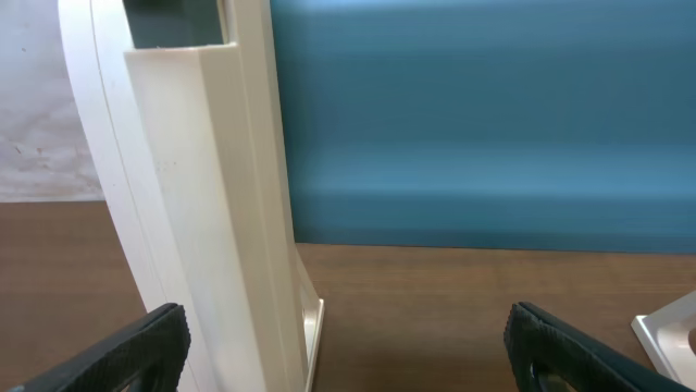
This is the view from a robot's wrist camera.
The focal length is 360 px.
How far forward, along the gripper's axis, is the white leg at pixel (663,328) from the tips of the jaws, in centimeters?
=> The white leg at pixel (663,328) is 11.6 centimeters ahead.
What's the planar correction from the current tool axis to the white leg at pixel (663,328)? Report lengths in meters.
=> The alignment correction needed for the white leg at pixel (663,328) in the end effector's frame is 0.233 meters to the right and 0.135 meters down.
